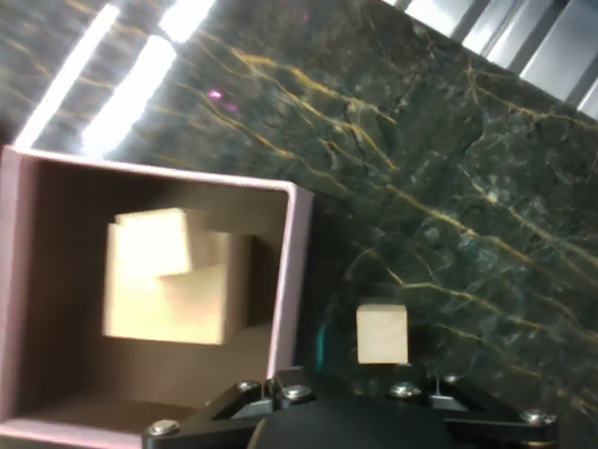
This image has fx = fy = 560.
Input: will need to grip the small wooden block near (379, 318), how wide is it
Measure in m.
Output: 0.027
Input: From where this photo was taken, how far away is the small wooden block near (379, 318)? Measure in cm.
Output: 31.4
